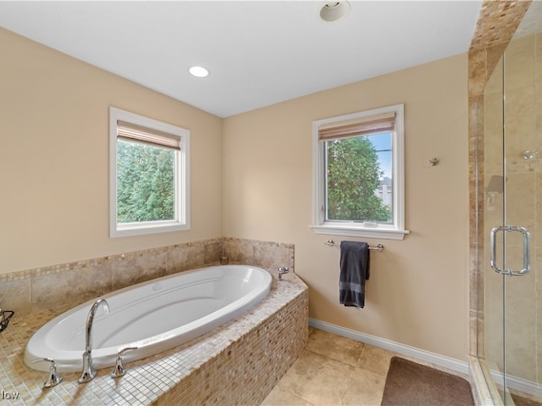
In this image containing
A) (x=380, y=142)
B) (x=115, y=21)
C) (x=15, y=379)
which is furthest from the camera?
(x=380, y=142)

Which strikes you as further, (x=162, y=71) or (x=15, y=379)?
(x=162, y=71)

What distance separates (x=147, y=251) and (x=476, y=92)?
9.77 feet

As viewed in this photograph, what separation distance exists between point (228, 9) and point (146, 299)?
7.24 feet

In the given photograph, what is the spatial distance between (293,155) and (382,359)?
1.96 meters

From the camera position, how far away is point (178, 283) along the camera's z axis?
2357 millimetres

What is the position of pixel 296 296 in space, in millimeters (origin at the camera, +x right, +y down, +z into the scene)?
(213, 773, 2057)

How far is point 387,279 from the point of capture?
6.89ft

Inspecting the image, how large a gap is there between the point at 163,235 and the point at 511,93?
9.68ft

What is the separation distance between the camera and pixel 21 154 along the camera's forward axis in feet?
5.42

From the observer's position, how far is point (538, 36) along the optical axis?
1.46m

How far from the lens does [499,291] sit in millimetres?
1665

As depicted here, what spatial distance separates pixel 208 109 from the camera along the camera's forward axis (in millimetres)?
2882

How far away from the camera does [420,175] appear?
1.97m

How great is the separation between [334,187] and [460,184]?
986 mm

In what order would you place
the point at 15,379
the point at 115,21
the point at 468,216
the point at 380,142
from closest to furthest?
the point at 15,379 → the point at 115,21 → the point at 468,216 → the point at 380,142

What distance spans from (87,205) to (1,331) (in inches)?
35.4

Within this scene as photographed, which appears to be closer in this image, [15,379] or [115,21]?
[15,379]

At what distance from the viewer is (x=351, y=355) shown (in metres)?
2.04

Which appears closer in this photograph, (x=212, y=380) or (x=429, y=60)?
(x=212, y=380)

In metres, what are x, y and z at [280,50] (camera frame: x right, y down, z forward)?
(0.07, -1.11, 1.81)

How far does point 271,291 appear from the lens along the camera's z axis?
84.6 inches

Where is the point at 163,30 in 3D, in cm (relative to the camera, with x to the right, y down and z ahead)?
(-69, -111, 160)
